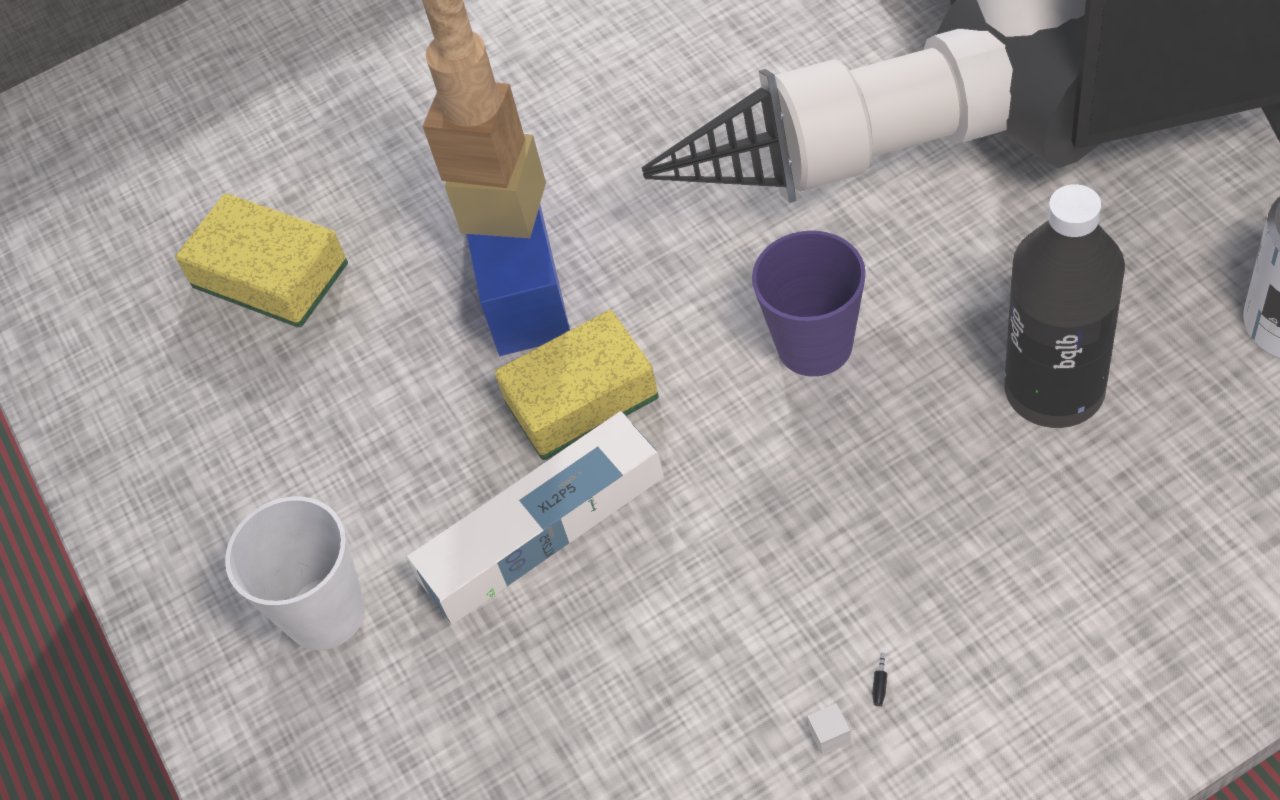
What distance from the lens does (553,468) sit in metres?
1.180

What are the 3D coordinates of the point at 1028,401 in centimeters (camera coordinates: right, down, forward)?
(26.2, 0.1, 117.2)

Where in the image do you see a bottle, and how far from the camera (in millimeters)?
[1063, 313], 1077 millimeters

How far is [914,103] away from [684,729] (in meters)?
0.456

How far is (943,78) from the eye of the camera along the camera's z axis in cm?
120.8

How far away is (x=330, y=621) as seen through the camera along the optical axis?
1132 millimetres

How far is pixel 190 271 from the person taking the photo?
4.377ft

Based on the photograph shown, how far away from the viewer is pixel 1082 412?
1.173 metres

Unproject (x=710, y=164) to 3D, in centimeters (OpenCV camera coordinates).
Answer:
(5.5, -18.4, 135.8)

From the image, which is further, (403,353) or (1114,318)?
(403,353)

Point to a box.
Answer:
(536, 517)

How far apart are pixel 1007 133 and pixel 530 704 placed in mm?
524

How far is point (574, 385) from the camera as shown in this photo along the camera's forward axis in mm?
1209

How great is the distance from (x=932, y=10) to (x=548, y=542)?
56.7 cm

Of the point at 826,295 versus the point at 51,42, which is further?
the point at 51,42

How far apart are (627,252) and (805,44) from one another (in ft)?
0.811

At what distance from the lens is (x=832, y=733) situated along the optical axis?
1065mm

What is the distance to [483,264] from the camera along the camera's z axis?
1245 millimetres
